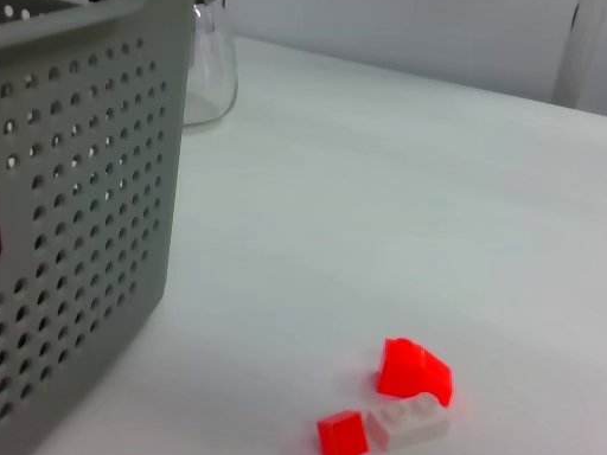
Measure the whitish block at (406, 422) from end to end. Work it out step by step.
Real size: about 3.4 cm
Edge pixels: (369, 434), (445, 411)
Size in the image = sqrt((445 - 369)^2 + (434 - 411)^2) = 79 px
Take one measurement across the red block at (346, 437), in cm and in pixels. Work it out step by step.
Real size: about 1.8 cm
Edge pixels: (321, 443), (365, 433)
Size in the image = sqrt((365 - 321)^2 + (443 - 433)^2) = 45 px
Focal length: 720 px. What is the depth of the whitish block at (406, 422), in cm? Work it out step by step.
Distance = focal length * real size / size in the image = 720 * 3.4 / 79 = 31.0 cm
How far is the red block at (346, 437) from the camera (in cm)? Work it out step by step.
Distance = focal length * real size / size in the image = 720 * 1.8 / 45 = 28.8 cm
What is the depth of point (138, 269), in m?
0.302
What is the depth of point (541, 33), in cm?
77.3
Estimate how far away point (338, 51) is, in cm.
84.6
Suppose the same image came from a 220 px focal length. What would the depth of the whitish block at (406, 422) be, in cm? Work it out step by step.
Distance = focal length * real size / size in the image = 220 * 3.4 / 79 = 9.5 cm
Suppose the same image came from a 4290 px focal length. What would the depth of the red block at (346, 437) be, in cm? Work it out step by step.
Distance = focal length * real size / size in the image = 4290 * 1.8 / 45 = 171.6 cm
